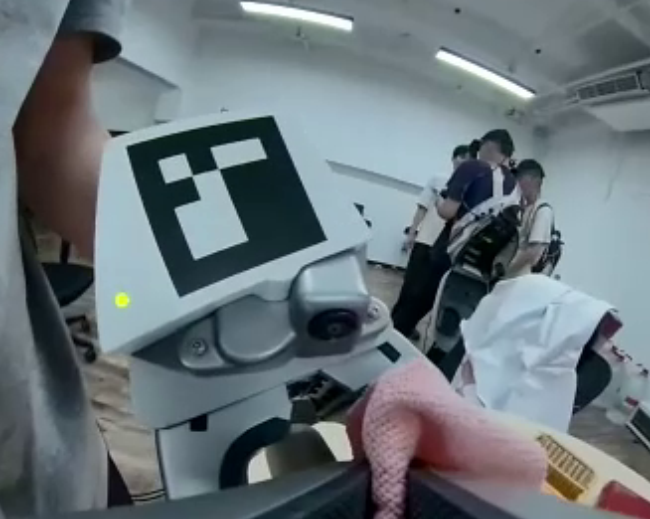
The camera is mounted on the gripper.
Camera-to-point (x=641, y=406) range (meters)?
Approximately 1.39 meters.

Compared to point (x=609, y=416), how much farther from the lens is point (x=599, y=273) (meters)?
Approximately 0.87 meters.

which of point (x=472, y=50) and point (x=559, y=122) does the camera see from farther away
Point (x=559, y=122).

